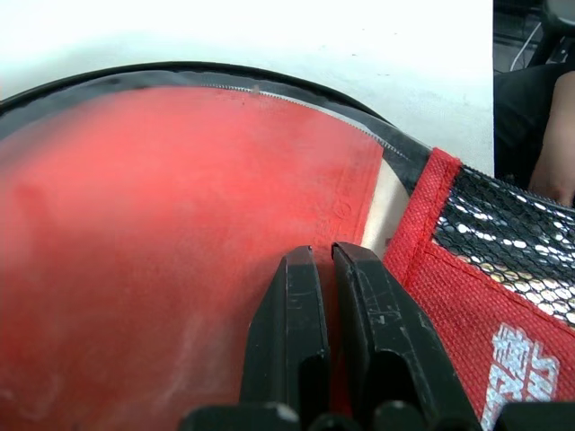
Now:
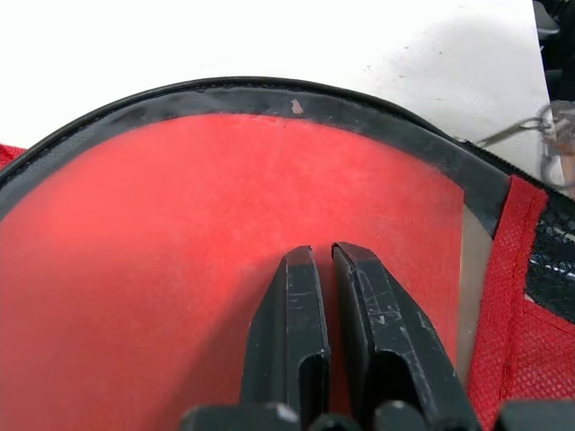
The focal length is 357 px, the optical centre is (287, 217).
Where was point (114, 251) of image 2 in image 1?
[64, 205]
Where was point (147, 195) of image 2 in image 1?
[99, 156]
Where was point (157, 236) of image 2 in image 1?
[106, 192]
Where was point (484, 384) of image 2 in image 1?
hidden
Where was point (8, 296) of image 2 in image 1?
out of view
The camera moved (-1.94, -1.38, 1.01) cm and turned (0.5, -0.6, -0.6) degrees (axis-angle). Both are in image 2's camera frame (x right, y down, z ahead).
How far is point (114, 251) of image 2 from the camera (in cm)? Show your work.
Same point in image 1: (64, 205)
Lens distortion: small
Corrected for the turn = (64, 205) rotated by (-0.5, 0.6, 0.6) degrees = (69, 206)
Disparity in x = 69 - 114 = -45 px
Pixels from centre = 69 - 287 = -218 px
Depth = (focal length * move right - pixels from centre * move ahead) / disparity = (357 * (-1.94) - (-218) * 1.01) / (-45) = (-692.58 - (-220.18)) / (-45) = -472.4 / (-45) = 10.5 cm
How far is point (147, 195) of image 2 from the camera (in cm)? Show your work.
Same point in image 1: (99, 156)
Lens distortion: small
Corrected for the turn = (99, 156) rotated by (-0.5, 0.6, 0.6) degrees = (105, 158)
Disparity in x = 105 - 147 = -42 px
Pixels from centre = 105 - 287 = -182 px
Depth = (focal length * move right - pixels from centre * move ahead) / disparity = (357 * (-1.94) - (-182) * 1.01) / (-42) = (-692.58 - (-183.82)) / (-42) = -508.76 / (-42) = 12.1 cm
